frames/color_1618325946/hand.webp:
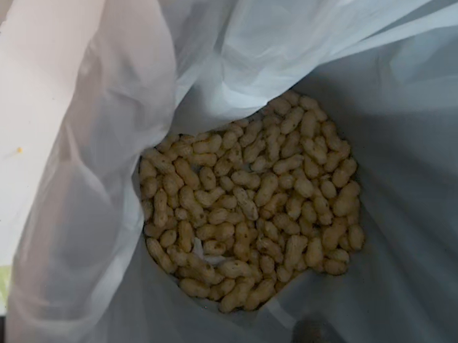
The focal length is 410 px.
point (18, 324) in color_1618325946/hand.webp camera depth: 0.080 m.
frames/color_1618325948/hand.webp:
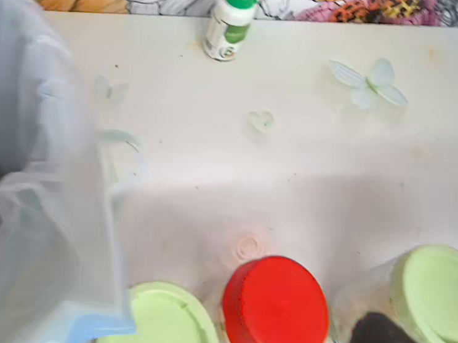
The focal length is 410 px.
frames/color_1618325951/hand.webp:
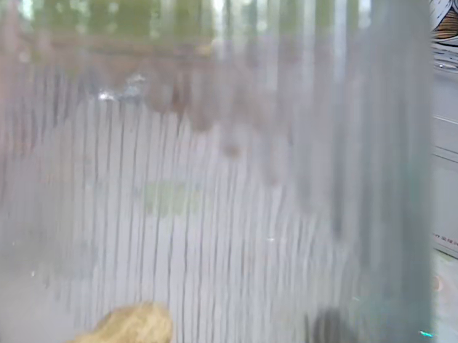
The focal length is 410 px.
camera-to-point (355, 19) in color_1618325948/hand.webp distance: 0.689 m.
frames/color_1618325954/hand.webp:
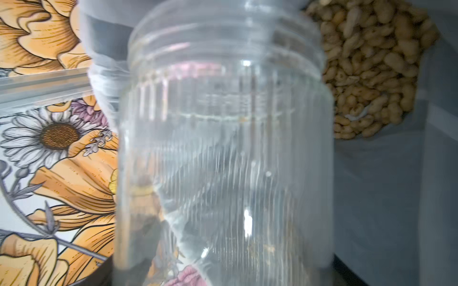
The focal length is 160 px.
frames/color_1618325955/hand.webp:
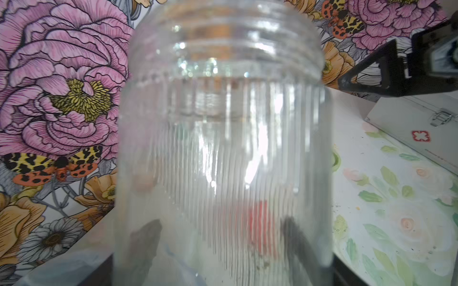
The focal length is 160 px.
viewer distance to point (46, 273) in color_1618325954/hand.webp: 0.219 m.
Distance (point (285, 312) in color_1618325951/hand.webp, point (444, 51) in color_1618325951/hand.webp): 0.664 m.
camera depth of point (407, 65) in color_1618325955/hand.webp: 0.200 m.
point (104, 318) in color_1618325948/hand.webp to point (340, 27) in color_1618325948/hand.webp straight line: 0.595 m.
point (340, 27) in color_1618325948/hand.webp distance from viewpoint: 0.662 m.
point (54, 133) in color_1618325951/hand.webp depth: 0.084 m.
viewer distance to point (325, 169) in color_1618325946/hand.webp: 0.349 m.
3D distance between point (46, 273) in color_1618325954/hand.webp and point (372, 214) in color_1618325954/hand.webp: 0.393 m.
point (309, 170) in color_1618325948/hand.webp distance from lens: 0.528 m.
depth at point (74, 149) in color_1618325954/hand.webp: 0.294 m.
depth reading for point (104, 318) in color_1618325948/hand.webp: 0.185 m.
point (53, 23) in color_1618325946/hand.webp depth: 0.317 m.
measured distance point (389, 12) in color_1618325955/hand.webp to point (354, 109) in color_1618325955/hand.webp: 0.270 m.
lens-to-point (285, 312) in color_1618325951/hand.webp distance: 0.075 m.
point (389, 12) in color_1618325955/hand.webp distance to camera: 0.467 m.
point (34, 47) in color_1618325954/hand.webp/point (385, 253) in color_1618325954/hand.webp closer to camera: Point (385, 253) in color_1618325954/hand.webp.
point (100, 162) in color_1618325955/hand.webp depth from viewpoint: 0.427 m.
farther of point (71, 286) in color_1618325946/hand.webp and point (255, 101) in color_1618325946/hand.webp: Point (255, 101) in color_1618325946/hand.webp.
